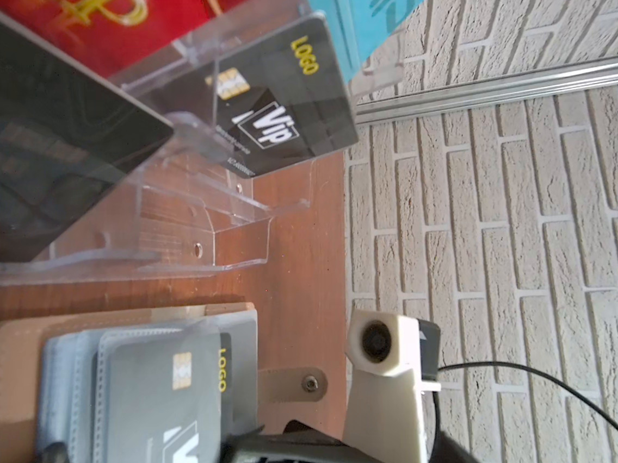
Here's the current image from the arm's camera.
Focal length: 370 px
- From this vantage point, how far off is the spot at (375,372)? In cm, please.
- Approx. 20.4 cm
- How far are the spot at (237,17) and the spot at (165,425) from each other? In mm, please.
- Approx. 117 mm
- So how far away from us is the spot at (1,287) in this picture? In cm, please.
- Approx. 7.9 cm
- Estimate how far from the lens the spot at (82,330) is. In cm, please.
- Approx. 10.0 cm
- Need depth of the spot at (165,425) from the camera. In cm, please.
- Approx. 11.7 cm
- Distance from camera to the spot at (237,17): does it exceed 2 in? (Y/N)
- Y
